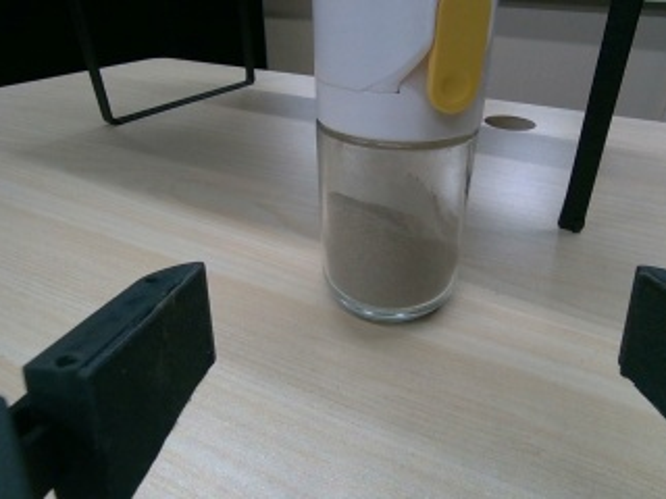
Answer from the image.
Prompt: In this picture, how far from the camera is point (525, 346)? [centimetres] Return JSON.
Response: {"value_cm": 19.2}

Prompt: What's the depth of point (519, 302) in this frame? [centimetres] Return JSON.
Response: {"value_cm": 21.7}

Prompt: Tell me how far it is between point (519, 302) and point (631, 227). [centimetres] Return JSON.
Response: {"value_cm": 12.5}

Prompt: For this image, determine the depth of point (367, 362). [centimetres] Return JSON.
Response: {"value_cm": 18.7}

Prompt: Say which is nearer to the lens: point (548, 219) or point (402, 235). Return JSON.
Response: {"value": "point (402, 235)"}

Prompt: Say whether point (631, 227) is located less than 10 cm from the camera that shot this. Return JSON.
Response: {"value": false}

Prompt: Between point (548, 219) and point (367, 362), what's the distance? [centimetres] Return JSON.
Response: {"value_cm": 17.6}

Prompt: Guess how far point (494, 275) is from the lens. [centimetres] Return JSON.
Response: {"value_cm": 23.6}

